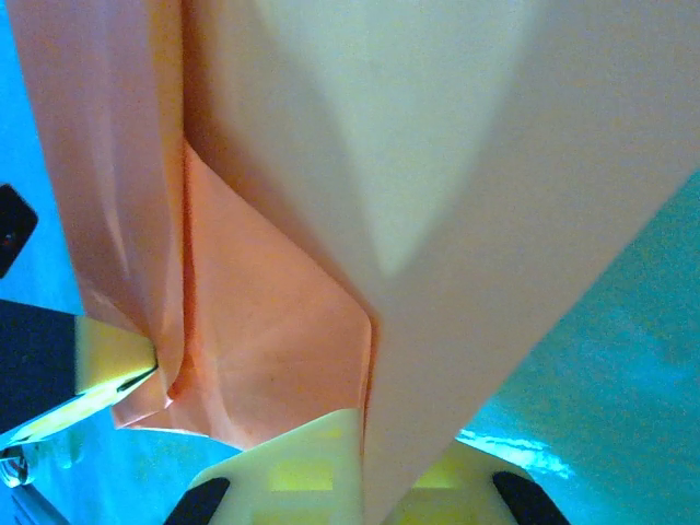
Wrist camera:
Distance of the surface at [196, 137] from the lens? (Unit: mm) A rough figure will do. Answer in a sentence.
The photo places the surface at [196, 137] at a depth of 168 millimeters.
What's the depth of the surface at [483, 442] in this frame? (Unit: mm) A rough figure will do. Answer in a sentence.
The distance from the camera to the surface at [483, 442] is 104 millimeters.
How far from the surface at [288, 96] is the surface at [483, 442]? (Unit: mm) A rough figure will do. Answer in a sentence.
The distance of the surface at [483, 442] from the surface at [288, 96] is about 115 millimeters.
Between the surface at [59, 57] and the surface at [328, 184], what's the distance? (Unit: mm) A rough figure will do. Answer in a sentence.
The segment joining the surface at [59, 57] and the surface at [328, 184] has a length of 215 millimeters.
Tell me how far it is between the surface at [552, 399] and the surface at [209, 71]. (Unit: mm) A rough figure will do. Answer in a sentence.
As the crow flies, the surface at [552, 399] to the surface at [209, 71] is 154 millimeters.
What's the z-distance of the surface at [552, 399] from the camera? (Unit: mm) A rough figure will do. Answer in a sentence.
Along the camera's viewing axis, the surface at [552, 399] is 92 millimeters out.
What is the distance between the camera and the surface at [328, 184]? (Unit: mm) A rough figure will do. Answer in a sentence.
The surface at [328, 184] lies at roughly 128 millimeters from the camera.
